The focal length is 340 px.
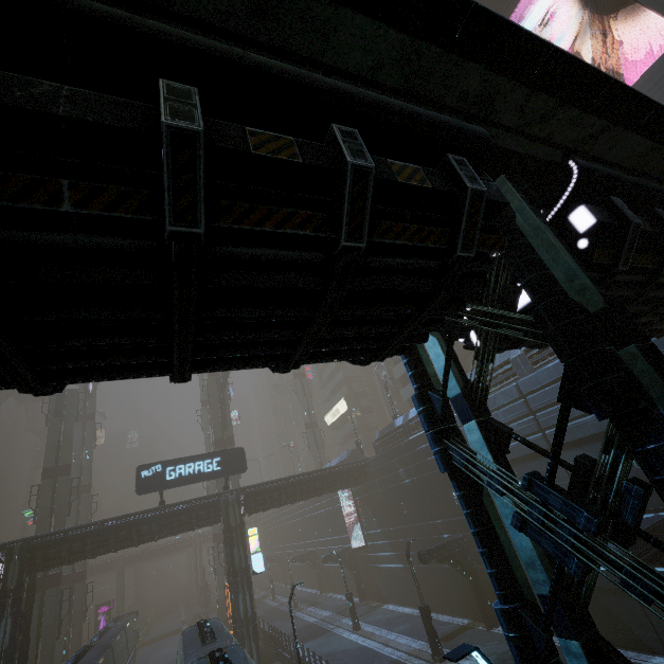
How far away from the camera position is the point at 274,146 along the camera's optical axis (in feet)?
8.69

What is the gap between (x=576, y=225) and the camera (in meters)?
4.82

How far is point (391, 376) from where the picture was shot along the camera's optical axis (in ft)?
159

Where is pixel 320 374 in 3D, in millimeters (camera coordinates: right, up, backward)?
(-2470, -9129, -72884)

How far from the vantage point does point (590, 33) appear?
38.6 meters

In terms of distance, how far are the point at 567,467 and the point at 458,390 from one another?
1.89 metres

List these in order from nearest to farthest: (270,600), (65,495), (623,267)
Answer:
(623,267), (65,495), (270,600)

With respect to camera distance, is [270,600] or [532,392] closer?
[532,392]

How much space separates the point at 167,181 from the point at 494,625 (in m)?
28.0

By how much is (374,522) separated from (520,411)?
2096cm

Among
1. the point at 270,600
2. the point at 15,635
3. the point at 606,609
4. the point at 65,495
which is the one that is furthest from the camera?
the point at 270,600

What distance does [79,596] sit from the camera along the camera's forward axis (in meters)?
35.8

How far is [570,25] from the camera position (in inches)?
1596

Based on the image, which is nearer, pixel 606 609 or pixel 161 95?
pixel 161 95

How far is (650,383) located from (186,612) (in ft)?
299

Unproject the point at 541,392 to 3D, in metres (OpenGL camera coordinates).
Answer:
(10.83, -3.12, -17.51)

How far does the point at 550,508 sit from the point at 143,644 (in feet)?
239

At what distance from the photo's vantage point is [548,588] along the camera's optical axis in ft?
15.6

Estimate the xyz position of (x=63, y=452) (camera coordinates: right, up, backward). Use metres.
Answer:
(-26.55, -11.93, -33.30)

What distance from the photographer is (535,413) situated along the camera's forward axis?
18.2m

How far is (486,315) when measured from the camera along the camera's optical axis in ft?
14.9

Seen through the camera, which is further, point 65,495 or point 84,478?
point 84,478

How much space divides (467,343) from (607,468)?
135 inches
